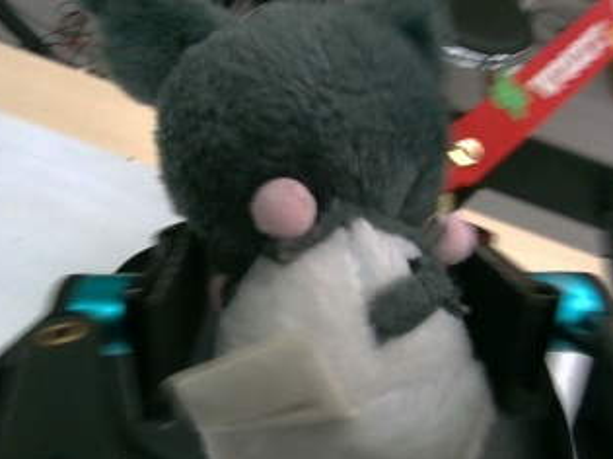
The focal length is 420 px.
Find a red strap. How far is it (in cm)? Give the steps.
Position in the image: (530, 92)
Endpoints: (528, 64), (562, 104)
Apparent size = sqrt((562 - 528)^2 + (104 - 64)^2) = 52 px
Actual size ≈ 1.5 cm
Distance from the camera = focal length * actual size / apparent size = 420 * 1.5 / 52 = 12.1 cm
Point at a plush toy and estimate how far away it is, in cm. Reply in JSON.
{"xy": [292, 92], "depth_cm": 6.8}
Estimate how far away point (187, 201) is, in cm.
7.8
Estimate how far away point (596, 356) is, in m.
0.063
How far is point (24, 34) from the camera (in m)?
1.102
